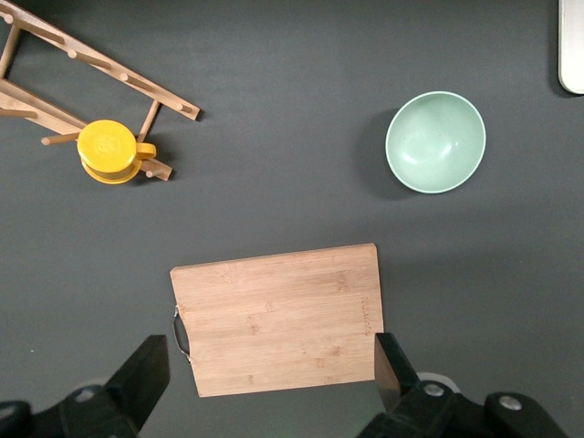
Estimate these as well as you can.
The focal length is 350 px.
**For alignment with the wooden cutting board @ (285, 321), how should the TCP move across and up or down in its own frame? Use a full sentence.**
In the gripper's frame, pointing the fingers straight at the wooden cutting board @ (285, 321) calls for a shift of 0.6 cm to the left and 13.7 cm down.

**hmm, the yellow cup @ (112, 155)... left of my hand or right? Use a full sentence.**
In the photo, the yellow cup @ (112, 155) is found to the left of the gripper.

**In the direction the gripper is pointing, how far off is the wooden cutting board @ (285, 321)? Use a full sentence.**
The remaining forward travel before the fingers are even with the wooden cutting board @ (285, 321) is 40.8 cm.

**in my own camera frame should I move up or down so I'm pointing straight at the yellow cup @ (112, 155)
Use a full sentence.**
In the wrist camera frame, the gripper points at the yellow cup @ (112, 155) by going up.

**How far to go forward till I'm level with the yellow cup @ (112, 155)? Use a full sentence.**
Measured along the approach axis, the fingertips are short of the yellow cup @ (112, 155) by 28.8 cm.

